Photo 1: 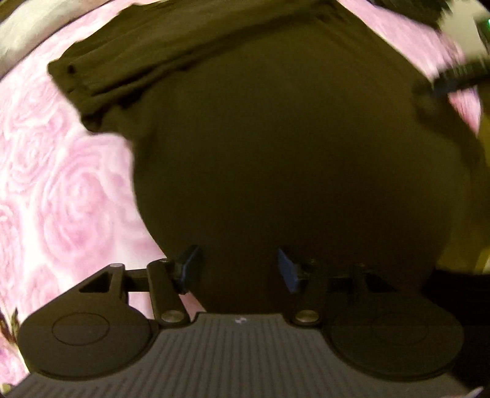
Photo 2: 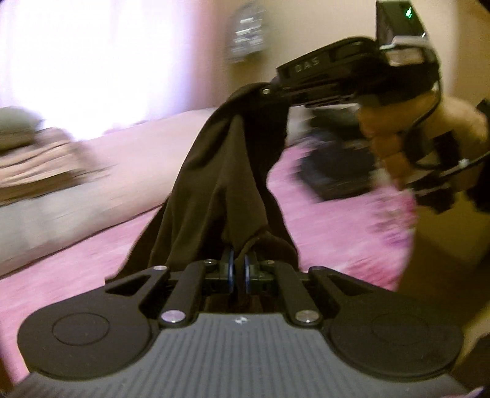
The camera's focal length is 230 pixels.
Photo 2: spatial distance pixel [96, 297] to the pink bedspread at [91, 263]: 23.7 inches
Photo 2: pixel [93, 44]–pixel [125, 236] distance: 66.2 inches
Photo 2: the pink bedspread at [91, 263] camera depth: 20.0 inches
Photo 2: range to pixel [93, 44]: 45.7 inches
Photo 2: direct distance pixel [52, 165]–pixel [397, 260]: 47.2 inches
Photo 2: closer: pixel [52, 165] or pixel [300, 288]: pixel [300, 288]
